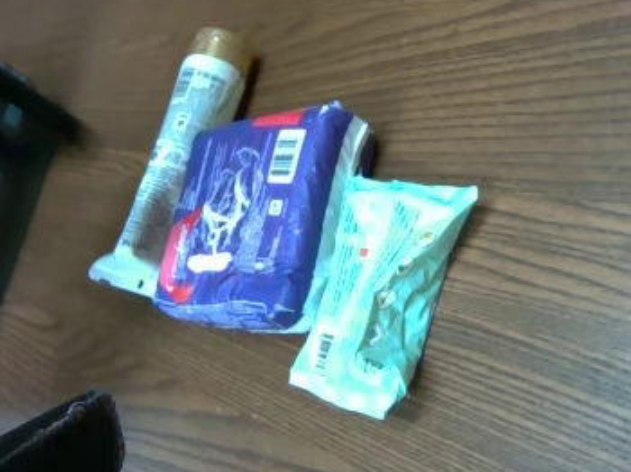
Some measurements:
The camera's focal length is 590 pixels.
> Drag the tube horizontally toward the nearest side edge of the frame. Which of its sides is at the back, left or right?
Right.
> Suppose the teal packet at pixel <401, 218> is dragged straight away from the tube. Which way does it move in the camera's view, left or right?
Right.
